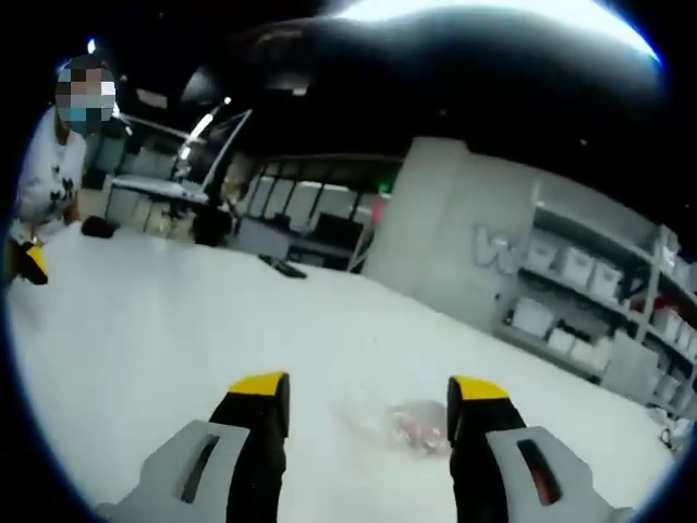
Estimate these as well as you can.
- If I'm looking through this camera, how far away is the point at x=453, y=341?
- About 1.8 feet.
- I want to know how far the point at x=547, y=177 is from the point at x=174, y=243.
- About 10.7 feet.
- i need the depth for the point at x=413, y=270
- About 9.3 feet.
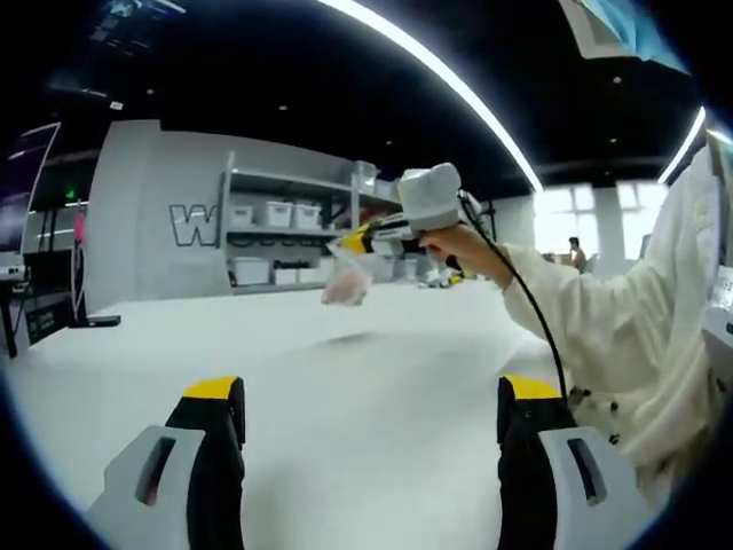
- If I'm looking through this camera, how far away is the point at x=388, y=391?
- About 0.7 feet.
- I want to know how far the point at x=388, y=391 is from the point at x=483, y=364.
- About 0.4 feet.
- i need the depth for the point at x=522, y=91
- About 5.7 feet.
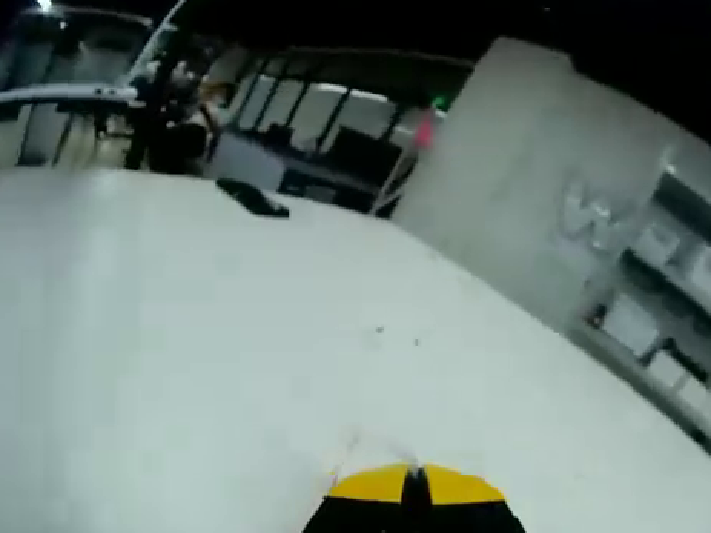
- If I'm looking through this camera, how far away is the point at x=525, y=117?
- About 7.5 feet.
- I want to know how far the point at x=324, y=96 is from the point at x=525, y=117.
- About 9.6 feet.
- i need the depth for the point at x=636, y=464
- About 0.8 feet.
